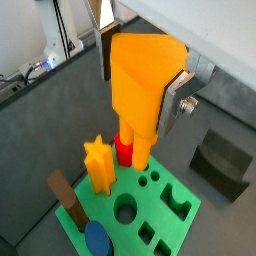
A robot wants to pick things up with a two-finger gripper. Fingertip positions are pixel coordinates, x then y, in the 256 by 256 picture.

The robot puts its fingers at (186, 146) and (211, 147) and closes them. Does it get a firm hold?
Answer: No

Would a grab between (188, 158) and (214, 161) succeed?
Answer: Yes

